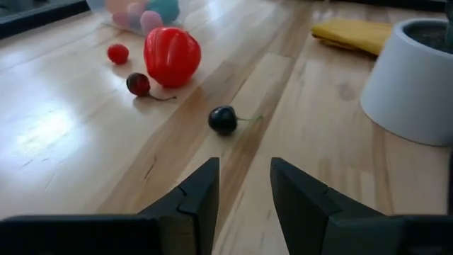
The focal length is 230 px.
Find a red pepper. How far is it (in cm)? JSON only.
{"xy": [172, 54], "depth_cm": 22.3}
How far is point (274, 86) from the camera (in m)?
0.26
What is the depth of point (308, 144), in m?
0.19
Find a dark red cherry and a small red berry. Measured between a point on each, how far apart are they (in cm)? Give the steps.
Dark red cherry: pixel (138, 83), depth ≈ 22.6 cm
Small red berry: pixel (119, 52), depth ≈ 27.7 cm
Difference across the image ≈ 6.5 cm
Depth difference = 27.7 - 22.6 = 5.1 cm
Total distance = √(difference across the image² + depth difference²) = √(6.5² + 5.1²) = 8.3 cm
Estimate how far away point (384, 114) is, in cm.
20.4
